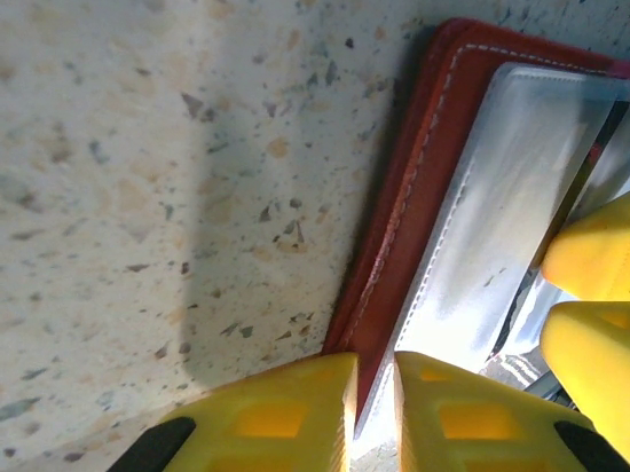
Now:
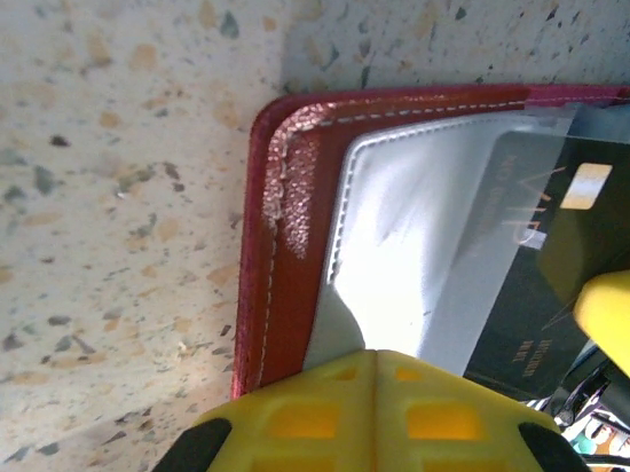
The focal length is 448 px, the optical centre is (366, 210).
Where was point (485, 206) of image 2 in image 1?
[569, 171]
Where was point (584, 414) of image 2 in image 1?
hidden
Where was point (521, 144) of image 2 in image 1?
[604, 118]
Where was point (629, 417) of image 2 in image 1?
hidden
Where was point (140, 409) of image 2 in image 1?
[307, 311]
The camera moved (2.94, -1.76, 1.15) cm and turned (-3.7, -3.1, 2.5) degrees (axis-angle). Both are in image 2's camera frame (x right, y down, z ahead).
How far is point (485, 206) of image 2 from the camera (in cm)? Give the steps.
In image 1: (569, 171)
Lens distortion: small
With the camera's turn undone = (569, 171) rotated by (3.7, 3.1, -2.5) degrees = (598, 130)
Shift in x = 598 - 485 = 113 px
Pixels from centre = 598 - 366 = 232 px
Depth = (focal length * move right - pixels from centre * move ahead) / shift = (448 * 2.94 - 232 * 1.15) / 113 = (1317.12 - 266.8) / 113 = 1050.32 / 113 = 9.3 cm
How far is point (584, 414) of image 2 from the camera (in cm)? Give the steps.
In image 1: hidden, so can't triangulate
Depth by eye ~ 40.4 cm
